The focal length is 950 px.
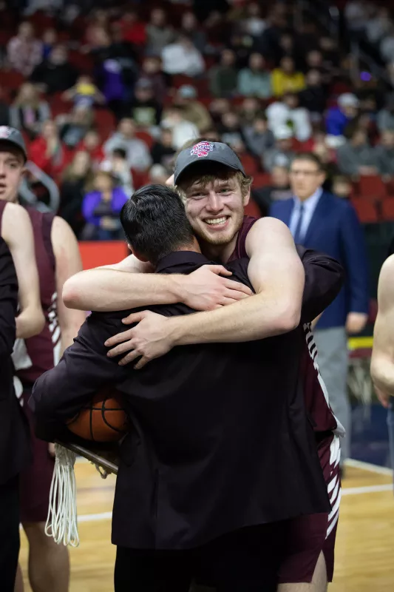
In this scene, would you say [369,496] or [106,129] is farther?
[106,129]

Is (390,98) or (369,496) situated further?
(390,98)

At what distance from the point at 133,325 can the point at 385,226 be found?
7851mm

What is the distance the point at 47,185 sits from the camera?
10.6 meters

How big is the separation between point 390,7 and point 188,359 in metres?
19.2

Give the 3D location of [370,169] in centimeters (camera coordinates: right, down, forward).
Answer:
(263, -191, 1441)

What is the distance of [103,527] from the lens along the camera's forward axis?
5270 mm

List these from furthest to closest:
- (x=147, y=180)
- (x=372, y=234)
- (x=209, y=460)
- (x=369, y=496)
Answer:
(x=147, y=180)
(x=372, y=234)
(x=369, y=496)
(x=209, y=460)

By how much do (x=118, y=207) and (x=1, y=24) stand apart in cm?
627

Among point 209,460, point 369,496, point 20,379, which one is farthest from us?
point 369,496

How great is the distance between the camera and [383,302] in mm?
3014

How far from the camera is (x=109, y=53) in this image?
48.7ft

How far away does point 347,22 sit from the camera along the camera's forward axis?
19422 millimetres

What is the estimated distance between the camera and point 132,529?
223 centimetres

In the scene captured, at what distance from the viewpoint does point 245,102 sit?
1485 centimetres

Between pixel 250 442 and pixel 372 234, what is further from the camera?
pixel 372 234

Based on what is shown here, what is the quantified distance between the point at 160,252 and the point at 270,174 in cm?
1127

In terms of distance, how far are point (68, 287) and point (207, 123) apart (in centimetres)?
1149

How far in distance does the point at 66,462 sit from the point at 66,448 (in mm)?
84

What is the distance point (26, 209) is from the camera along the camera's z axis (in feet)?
11.7

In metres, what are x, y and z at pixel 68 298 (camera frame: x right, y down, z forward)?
(-0.32, 0.01, 2.37)

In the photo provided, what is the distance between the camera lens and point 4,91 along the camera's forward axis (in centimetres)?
1337

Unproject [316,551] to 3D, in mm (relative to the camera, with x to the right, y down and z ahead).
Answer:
(309, 663, 2473)
